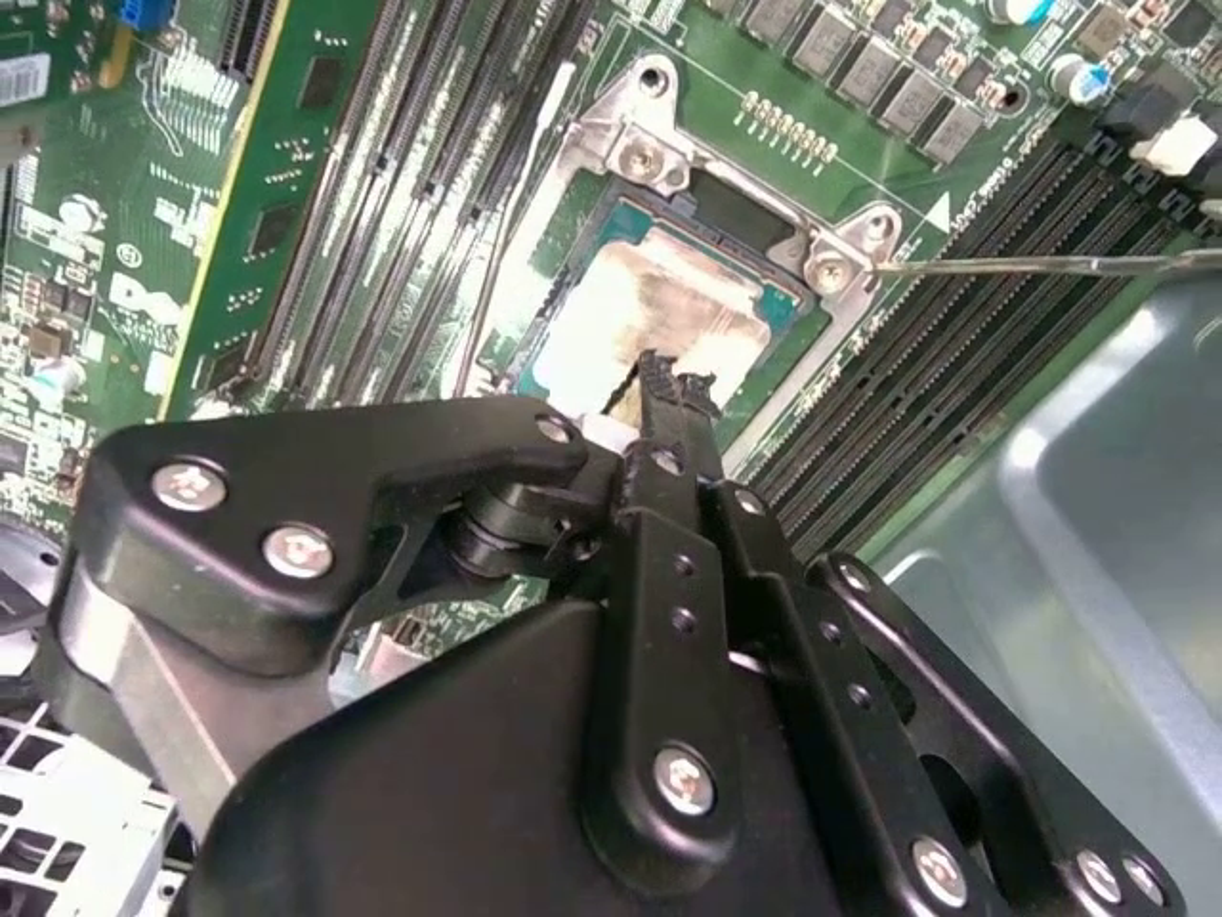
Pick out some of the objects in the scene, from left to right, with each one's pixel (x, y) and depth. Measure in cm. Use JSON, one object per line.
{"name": "green computer motherboard", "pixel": [210, 209], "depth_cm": 16.0}
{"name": "gray metal panel", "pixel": [1077, 570], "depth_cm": 15.8}

